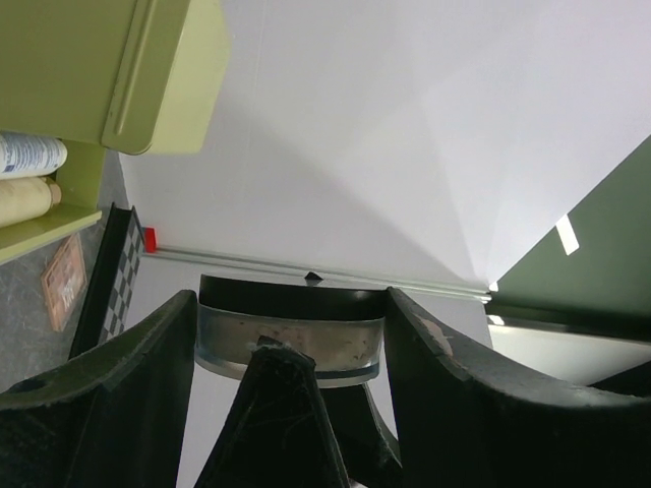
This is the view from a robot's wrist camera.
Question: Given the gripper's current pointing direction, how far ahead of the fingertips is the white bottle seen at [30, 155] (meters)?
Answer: Roughly 0.215 m.

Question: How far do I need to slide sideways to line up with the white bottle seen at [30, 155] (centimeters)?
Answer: Best guess: 22.2 cm to the left.

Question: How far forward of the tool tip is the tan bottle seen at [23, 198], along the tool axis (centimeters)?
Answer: About 19.7 cm.

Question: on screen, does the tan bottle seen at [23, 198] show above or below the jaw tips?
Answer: In the camera image, the tan bottle seen at [23, 198] is above the jaw tips.

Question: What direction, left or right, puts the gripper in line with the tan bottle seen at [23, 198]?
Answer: The answer is left.

